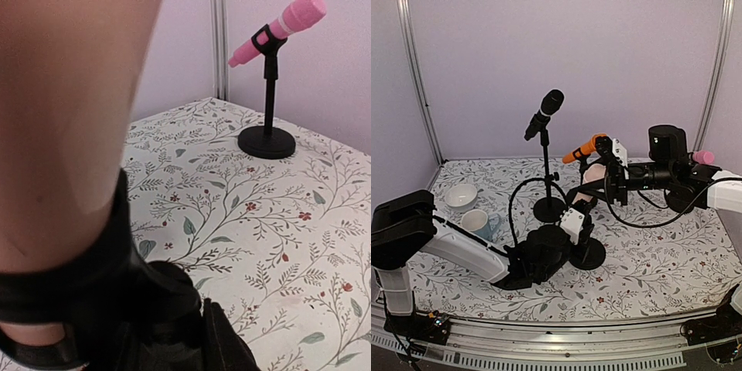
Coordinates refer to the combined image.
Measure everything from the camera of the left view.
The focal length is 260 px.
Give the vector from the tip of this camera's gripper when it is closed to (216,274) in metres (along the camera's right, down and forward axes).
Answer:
(0.038, 0.042, 0.169)

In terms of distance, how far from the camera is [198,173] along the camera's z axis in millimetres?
417

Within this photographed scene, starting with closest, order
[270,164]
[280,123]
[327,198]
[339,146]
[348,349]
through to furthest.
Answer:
[348,349]
[327,198]
[270,164]
[339,146]
[280,123]

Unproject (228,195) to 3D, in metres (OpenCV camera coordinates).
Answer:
(0.060, 0.014, 0.369)

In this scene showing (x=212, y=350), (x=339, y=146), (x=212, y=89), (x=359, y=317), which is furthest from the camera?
(x=212, y=89)

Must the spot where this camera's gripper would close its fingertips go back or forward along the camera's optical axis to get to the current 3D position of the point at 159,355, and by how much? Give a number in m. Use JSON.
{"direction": "back", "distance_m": 0.019}

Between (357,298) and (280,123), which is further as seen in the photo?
(280,123)

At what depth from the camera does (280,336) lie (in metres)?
0.20

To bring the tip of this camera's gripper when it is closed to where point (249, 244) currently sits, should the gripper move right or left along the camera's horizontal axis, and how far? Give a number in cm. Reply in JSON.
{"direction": "right", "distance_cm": 7.9}

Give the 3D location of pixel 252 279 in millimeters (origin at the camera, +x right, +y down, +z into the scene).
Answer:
(70, 97, 255)

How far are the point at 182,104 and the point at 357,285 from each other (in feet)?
1.99

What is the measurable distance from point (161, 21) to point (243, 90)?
29.8 cm

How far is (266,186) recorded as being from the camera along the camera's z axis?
381 mm

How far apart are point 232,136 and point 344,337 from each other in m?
0.41

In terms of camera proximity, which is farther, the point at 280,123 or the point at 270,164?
the point at 280,123

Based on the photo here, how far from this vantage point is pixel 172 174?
1.371 ft

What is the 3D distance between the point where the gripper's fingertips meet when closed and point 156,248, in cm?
20.6

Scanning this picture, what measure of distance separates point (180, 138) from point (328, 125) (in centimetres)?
35.0

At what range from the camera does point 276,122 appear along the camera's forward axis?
57.2 cm

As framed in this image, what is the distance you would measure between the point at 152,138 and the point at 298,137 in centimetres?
30.4

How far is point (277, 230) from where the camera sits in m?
0.31

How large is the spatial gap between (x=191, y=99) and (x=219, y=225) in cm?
48.9

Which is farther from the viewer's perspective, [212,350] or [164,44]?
[164,44]

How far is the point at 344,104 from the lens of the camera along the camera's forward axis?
49.2 centimetres

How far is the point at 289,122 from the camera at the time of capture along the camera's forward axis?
1.872ft

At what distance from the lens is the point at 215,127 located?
557 mm

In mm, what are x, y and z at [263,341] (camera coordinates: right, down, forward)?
(70, 138, 200)
